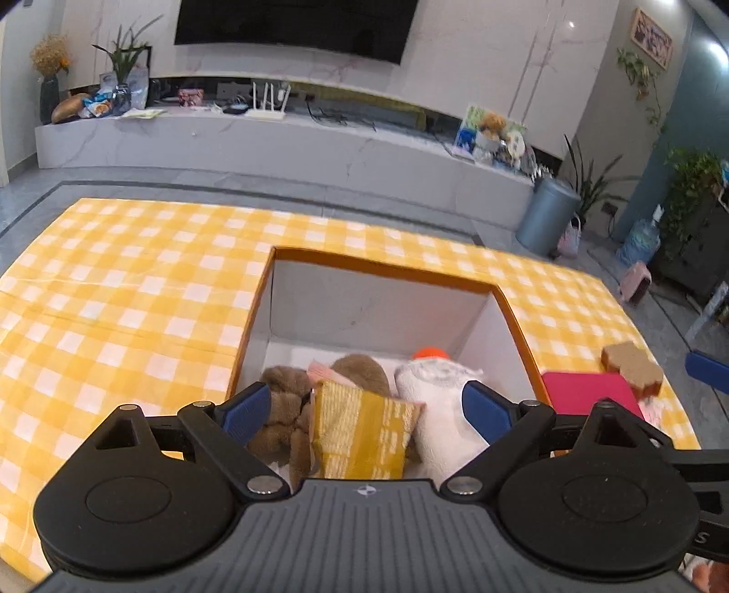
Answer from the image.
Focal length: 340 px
Query: Tell me if pixel <650, 391> is nearer to the camera than 80cm.
Result: Yep
Query: What's the 3D distance pixel <466, 162> to pixel <349, 26>, in cm? Number only.
Result: 92.4
Query: What is the depth value of pixel <587, 68>, in cm? Number only.
Result: 134.3
Query: Is pixel <349, 26> in front of pixel <324, 262>, as seen from the camera?
Result: Nope
Query: Quick one: depth of pixel <241, 233>, in cm? Number only.
Result: 47.1
Query: distance pixel <324, 262> and pixel <466, 364>
In cm, please. Number only.
Result: 17.9
